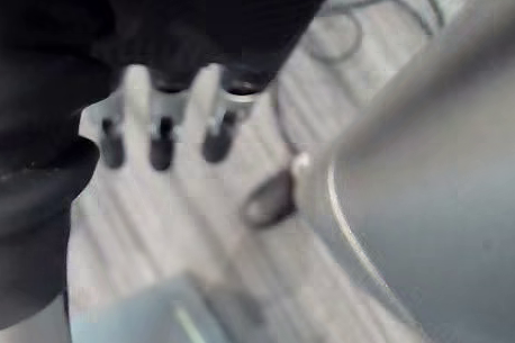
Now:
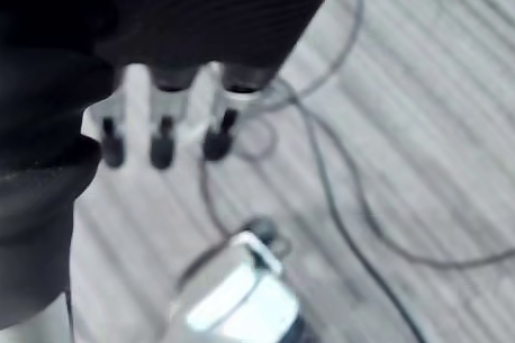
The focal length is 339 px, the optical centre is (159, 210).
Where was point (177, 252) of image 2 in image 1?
[240, 165]
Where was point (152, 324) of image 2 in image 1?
[211, 233]
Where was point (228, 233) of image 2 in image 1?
[295, 149]
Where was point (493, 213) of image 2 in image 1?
out of view
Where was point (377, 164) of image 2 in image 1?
hidden
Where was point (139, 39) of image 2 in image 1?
on the gripper
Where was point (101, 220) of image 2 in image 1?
hidden
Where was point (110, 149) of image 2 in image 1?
on the gripper
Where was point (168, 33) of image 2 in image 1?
on the gripper
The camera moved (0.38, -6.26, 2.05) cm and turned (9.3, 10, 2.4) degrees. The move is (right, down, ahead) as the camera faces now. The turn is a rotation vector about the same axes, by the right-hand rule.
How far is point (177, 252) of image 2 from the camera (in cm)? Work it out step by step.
Same point in image 1: (240, 165)
Lens distortion: small
With the camera's turn undone = (240, 165) rotated by (-9.3, -10, -2.4) degrees = (178, 219)
Shift in y = 219 - 252 = -33 px
Pixels from centre = 219 - 210 = 9 px
Depth = (focal length · move down - pixels from centre · move ahead) / shift = (339 · (-6.26) - 9 · 2.05) / (-33) = (-2122.14 - 18.45) / (-33) = -2140.59 / (-33) = 64.9 cm
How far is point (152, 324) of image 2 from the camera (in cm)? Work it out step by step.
Same point in image 1: (211, 233)
Lens distortion: small
With the camera's turn undone = (211, 233) rotated by (-9.3, -10, -2.4) degrees = (154, 288)
Shift in y = 288 - 324 = -36 px
Pixels from centre = 288 - 210 = 78 px
Depth = (focal length · move down - pixels from centre · move ahead) / shift = (339 · (-6.26) - 78 · 2.05) / (-36) = (-2122.14 - 159.9) / (-36) = -2282.04 / (-36) = 63.4 cm
